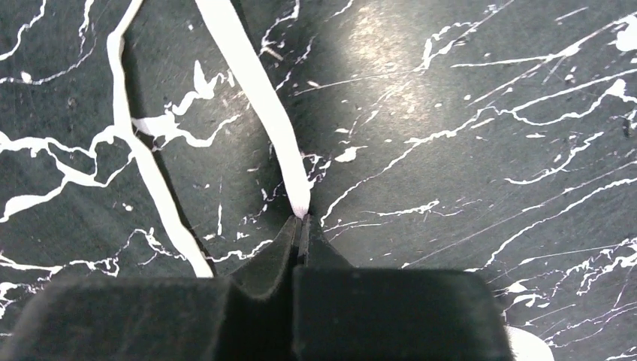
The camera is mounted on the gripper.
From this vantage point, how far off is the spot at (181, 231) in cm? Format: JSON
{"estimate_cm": 15.4}
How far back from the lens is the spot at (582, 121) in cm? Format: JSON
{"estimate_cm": 13.0}
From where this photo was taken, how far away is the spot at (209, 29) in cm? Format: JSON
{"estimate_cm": 11.2}
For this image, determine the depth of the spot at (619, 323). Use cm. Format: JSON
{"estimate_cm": 19.2}
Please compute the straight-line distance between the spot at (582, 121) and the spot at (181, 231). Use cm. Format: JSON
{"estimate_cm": 18.0}
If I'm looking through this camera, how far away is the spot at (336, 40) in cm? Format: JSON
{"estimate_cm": 11.4}
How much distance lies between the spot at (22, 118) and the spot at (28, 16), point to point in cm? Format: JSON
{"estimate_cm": 4.0}
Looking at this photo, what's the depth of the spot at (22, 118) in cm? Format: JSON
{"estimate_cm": 12.6}
